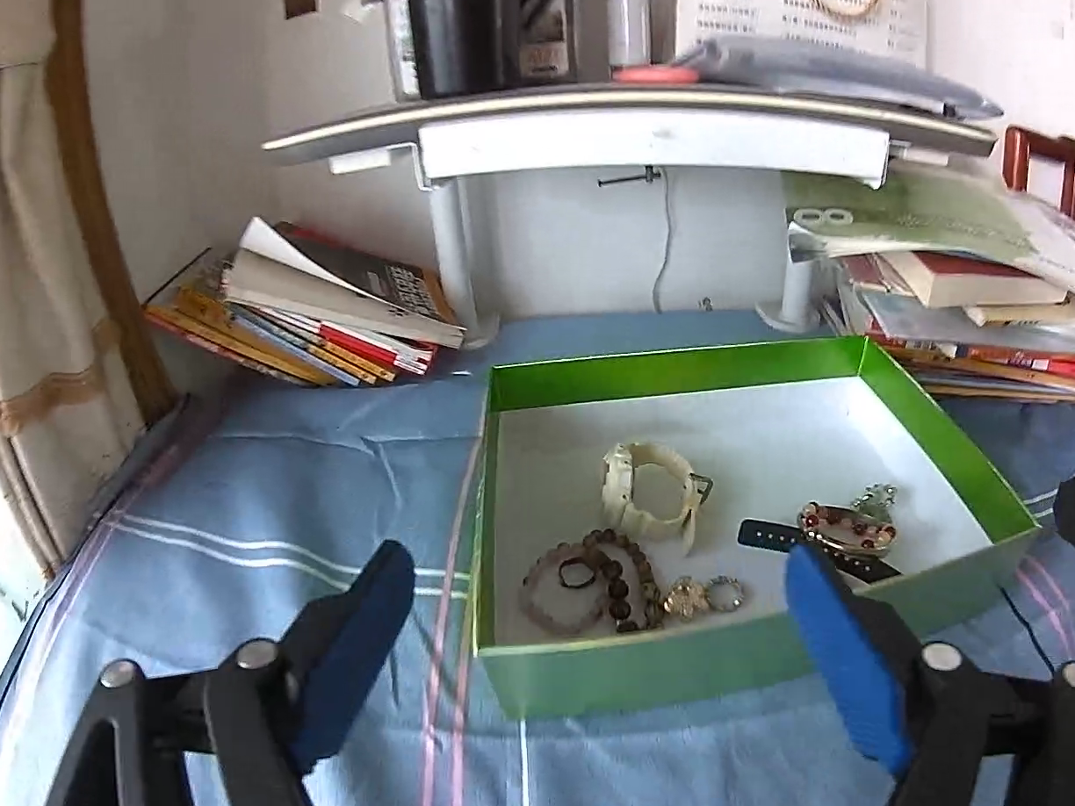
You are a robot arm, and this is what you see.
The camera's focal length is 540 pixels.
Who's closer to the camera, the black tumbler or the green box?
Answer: The green box
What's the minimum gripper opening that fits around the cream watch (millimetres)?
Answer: 62mm
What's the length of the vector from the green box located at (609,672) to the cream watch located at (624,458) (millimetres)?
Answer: 139mm
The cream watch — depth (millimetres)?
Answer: 313mm
